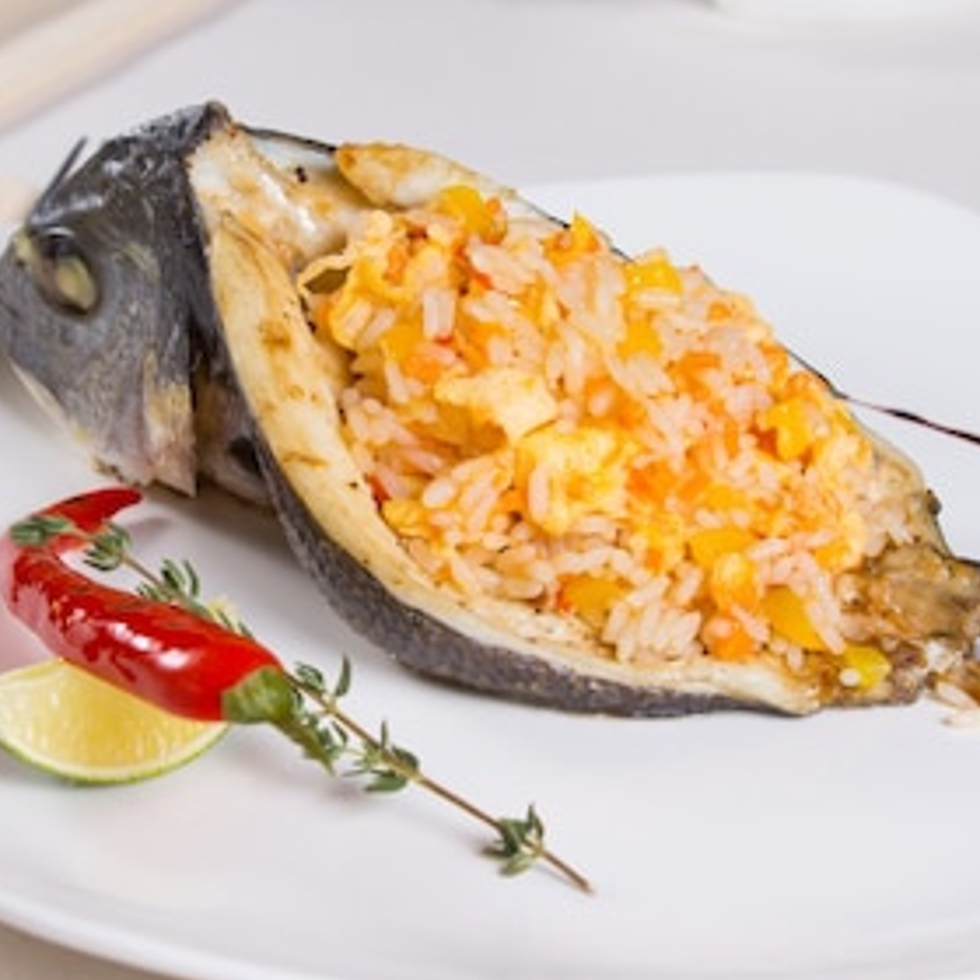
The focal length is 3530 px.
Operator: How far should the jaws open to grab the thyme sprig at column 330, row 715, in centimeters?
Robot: 1.5 centimeters
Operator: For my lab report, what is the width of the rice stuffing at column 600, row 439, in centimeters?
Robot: 6.0 centimeters
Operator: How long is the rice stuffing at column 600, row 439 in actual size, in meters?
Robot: 0.111 meters
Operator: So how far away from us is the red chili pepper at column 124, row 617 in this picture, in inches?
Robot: 20.7 inches
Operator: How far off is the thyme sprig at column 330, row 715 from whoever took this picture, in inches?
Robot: 20.4 inches
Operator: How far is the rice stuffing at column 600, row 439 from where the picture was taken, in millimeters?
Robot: 556 millimeters
